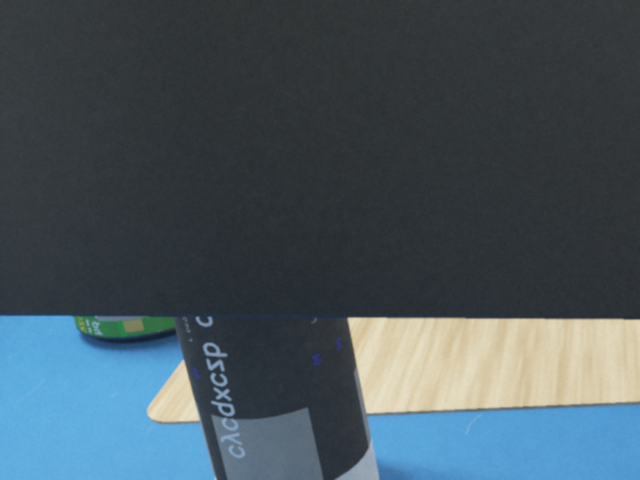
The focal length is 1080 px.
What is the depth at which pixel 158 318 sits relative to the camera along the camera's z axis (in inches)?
17.10

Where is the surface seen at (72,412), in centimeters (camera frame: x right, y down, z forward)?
(-9.1, 6.3, 39.6)

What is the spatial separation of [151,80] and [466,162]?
5.6 centimetres

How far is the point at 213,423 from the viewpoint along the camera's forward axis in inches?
11.46

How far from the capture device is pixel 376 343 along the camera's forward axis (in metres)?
0.399

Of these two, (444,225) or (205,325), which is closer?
(444,225)

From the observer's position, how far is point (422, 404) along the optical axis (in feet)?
1.149

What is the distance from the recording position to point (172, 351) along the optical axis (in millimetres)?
430

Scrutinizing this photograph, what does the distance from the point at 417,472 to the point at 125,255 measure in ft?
0.484

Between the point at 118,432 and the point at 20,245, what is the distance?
17.8cm

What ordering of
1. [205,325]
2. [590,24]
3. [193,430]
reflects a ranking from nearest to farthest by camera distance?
[590,24] < [205,325] < [193,430]

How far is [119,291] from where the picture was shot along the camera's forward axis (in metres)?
0.205

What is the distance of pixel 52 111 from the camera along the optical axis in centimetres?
19.4

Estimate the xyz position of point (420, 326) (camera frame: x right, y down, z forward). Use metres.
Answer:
(0.038, 0.033, 0.406)

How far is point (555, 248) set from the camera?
0.544 feet

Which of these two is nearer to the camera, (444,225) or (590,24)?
(590,24)

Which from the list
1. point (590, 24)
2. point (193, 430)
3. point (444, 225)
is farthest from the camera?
point (193, 430)

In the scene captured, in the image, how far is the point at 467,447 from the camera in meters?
0.324

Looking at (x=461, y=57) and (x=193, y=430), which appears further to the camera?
(x=193, y=430)

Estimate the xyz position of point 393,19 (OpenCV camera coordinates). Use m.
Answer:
(0.011, -0.033, 0.162)

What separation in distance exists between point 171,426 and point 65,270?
6.83 inches

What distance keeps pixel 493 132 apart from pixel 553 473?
167 mm
